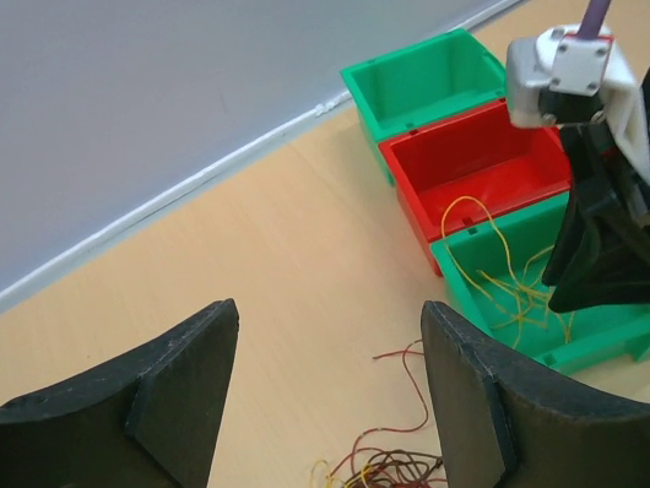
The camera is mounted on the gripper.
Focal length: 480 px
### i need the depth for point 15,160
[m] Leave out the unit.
0.47

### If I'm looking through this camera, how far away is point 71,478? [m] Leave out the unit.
0.06

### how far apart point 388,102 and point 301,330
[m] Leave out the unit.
0.28

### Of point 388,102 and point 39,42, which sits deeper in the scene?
point 388,102

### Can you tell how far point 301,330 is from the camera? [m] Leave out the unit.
0.43

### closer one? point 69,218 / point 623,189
point 623,189

